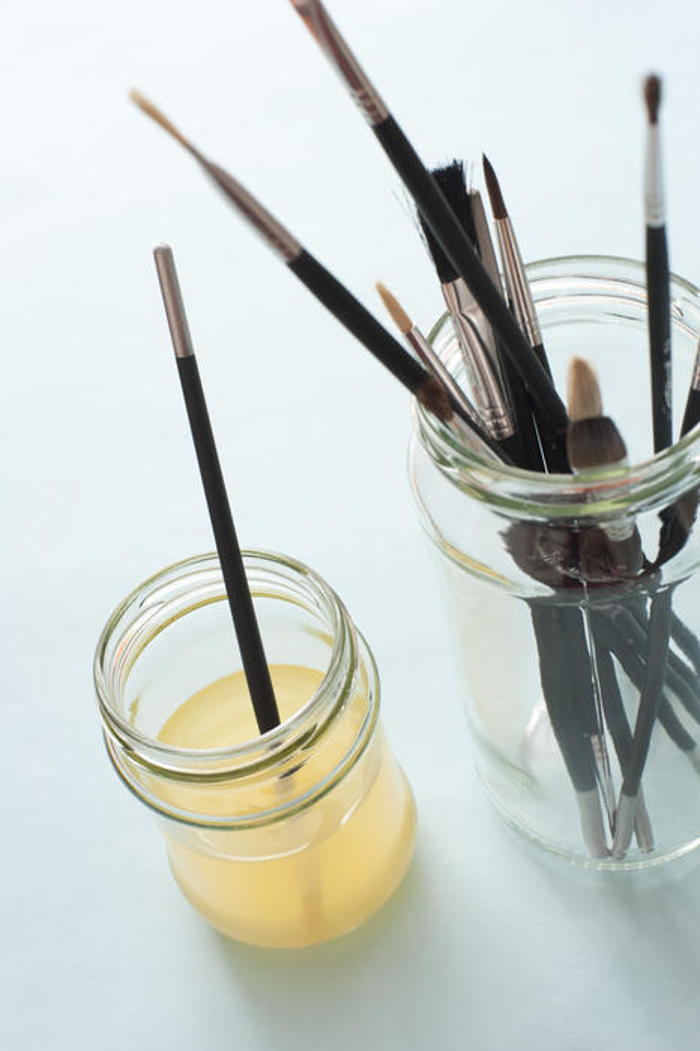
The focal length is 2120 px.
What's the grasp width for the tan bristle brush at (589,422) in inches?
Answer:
0.4 inches
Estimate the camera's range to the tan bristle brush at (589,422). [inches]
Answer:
17.7 inches
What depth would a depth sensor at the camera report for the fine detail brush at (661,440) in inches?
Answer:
18.9 inches
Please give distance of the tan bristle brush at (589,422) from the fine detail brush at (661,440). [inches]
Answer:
1.4 inches
